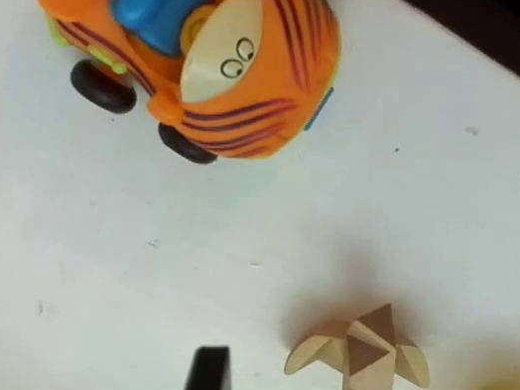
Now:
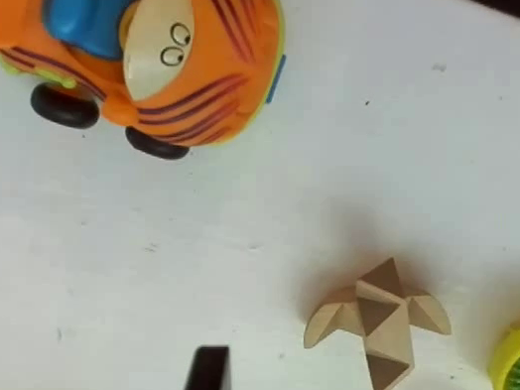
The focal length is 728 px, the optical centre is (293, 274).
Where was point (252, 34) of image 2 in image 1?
[312, 63]
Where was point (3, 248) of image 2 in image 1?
[4, 212]
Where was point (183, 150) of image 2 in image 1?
[211, 157]
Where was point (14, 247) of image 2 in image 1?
[15, 214]
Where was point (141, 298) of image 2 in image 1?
[132, 290]
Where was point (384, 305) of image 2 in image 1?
[374, 349]
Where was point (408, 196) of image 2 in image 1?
[415, 247]
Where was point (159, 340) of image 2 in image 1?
[140, 336]
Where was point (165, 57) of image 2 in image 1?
[225, 67]
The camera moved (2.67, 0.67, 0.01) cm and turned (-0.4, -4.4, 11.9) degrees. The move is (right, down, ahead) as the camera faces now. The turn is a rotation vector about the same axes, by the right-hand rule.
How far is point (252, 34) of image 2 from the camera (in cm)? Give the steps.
In image 1: (312, 63)
Lens distortion: small
With the camera's turn undone = (312, 63) rotated by (0.4, 4.4, -11.9) degrees = (323, 52)
Shift in x = 323 - 252 = 71 px
Pixels from centre = 323 - 293 = 30 px
Depth = (focal length × move right - pixels from centre × move ahead) / shift = (728 × 2.67 - 30 × 0.01) / 71 = (1943.76 - 0.3) / 71 = 1943.46 / 71 = 27.4 cm
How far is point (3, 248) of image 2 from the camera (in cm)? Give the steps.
In image 1: (4, 212)
Lens distortion: small
With the camera's turn undone = (4, 212) rotated by (0.4, 4.4, -11.9) degrees = (60, 262)
Shift in x = 60 - 3 = 57 px
Pixels from centre = 60 - 293 = -233 px
Depth = (focal length × move right - pixels from centre × move ahead) / shift = (728 × 2.67 - (-233) × 0.01) / 57 = (1943.76 - (-2.33)) / 57 = 1946.09 / 57 = 34.1 cm
